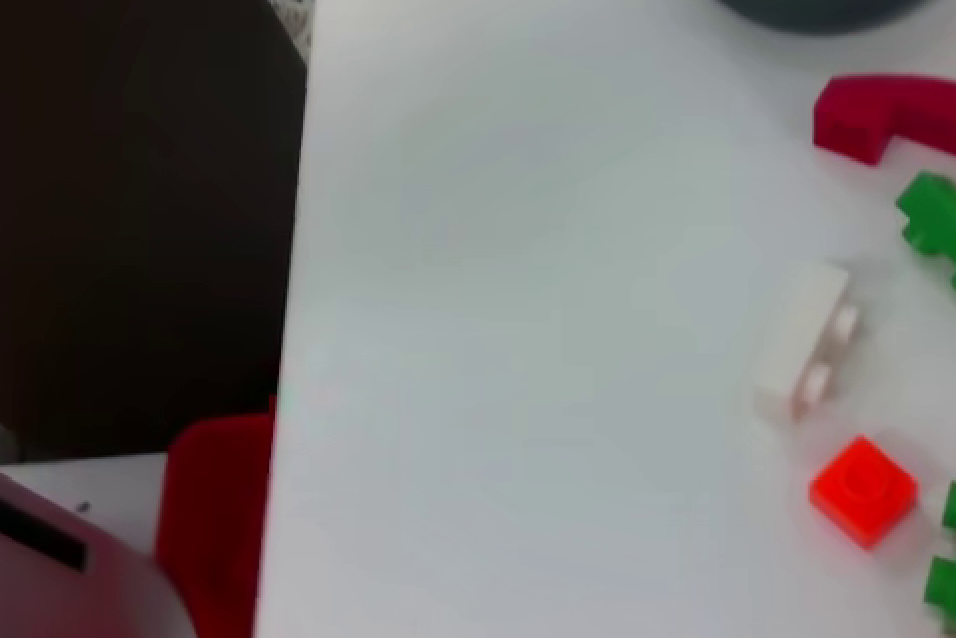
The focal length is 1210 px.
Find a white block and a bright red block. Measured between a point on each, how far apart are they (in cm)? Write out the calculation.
White block: at (812, 334), depth ≈ 25.6 cm
Bright red block: at (860, 488), depth ≈ 24.6 cm
Offset across the image ≈ 3.2 cm
Depth offset = 25.6 - 24.6 = 1.0 cm
Straight-line distance = √(offset across the image² + depth offset²) = √(3.2² + 1.0²) = 3.4 cm
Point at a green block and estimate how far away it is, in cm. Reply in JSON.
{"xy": [950, 223], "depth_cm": 26.0}
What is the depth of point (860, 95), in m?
0.277
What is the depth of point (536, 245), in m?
0.297
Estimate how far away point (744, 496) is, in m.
0.260
